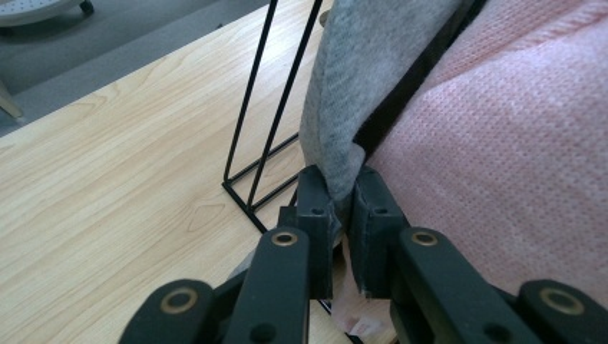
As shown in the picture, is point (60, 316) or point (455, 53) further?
point (60, 316)

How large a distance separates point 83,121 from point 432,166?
304 millimetres

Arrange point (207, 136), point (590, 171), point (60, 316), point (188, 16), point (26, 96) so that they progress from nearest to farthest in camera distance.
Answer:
1. point (590, 171)
2. point (60, 316)
3. point (207, 136)
4. point (26, 96)
5. point (188, 16)

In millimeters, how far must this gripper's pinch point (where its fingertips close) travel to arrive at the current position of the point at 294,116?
172

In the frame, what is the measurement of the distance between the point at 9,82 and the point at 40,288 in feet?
4.635

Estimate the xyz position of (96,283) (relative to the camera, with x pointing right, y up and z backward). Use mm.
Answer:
(-135, -72, -201)

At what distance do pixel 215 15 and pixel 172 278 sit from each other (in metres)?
1.444

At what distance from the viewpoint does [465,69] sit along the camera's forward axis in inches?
3.40

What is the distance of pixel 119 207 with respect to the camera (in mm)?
230

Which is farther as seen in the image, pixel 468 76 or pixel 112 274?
pixel 112 274

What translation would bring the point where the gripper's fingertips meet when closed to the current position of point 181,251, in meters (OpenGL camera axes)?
(-0.093, -0.047, -0.097)

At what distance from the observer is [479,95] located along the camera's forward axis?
0.079m

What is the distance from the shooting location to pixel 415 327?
0.210 ft

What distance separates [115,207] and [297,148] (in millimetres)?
145

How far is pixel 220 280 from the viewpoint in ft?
0.657

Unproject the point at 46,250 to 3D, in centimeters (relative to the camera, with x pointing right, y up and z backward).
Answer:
(-17.8, -5.4, -21.3)

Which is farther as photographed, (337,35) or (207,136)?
(207,136)

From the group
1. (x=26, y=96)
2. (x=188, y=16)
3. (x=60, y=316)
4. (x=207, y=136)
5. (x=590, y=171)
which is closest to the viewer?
(x=590, y=171)

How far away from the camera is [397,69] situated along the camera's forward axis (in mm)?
89

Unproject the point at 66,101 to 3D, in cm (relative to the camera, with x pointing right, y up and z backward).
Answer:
(-85.9, 25.7, -111.4)

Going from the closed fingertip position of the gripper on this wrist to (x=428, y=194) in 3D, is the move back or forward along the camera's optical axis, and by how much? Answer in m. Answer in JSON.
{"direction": "back", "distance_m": 0.021}

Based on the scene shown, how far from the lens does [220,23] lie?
1.346m

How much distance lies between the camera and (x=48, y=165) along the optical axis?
25.2cm

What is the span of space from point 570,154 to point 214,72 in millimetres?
299

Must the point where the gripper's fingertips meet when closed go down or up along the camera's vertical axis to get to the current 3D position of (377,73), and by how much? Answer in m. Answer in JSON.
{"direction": "up", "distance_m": 0.034}

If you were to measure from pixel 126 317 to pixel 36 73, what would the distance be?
1441mm

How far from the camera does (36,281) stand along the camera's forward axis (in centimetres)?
20.2
